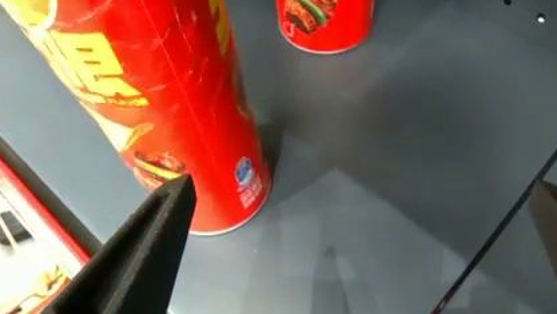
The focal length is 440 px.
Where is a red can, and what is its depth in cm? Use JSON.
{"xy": [124, 23], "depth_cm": 12.3}
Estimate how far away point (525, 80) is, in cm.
30.1
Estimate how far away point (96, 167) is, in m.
0.28
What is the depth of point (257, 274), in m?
0.24
